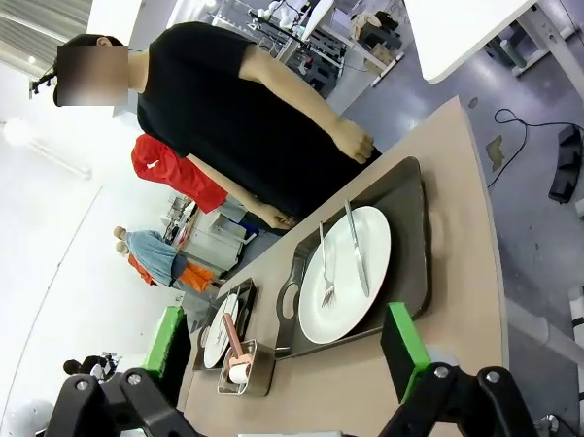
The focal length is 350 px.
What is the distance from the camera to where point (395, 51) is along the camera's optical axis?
312.7 cm

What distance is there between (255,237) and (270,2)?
322.4 cm

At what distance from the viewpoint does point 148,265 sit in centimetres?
383.8

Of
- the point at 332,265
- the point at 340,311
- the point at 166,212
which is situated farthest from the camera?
the point at 166,212

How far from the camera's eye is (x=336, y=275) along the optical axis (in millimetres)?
637

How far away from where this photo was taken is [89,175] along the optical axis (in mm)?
4778

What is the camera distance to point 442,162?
0.527m

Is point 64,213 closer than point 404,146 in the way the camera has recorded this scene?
No

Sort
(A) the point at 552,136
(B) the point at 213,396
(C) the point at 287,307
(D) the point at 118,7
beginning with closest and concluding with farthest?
(C) the point at 287,307 < (B) the point at 213,396 < (A) the point at 552,136 < (D) the point at 118,7

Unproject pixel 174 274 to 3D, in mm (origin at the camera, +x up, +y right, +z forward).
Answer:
(-650, -1368, 3915)

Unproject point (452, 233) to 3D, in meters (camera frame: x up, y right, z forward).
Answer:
(-0.020, 0.218, 0.445)

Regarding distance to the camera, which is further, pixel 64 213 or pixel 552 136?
pixel 64 213

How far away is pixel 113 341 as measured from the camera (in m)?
4.056

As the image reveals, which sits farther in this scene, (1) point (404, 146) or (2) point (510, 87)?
(2) point (510, 87)

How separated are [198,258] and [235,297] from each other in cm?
363.5

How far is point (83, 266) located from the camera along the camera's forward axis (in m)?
4.180

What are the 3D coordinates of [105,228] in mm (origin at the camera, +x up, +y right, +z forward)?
(-147, -2679, 4581)

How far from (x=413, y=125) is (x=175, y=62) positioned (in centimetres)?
190.0

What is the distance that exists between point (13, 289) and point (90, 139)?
236.3 cm

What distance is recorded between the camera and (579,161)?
41.03 inches

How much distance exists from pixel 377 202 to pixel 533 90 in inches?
56.64

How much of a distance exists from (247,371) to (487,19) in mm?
932

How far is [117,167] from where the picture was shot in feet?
15.498
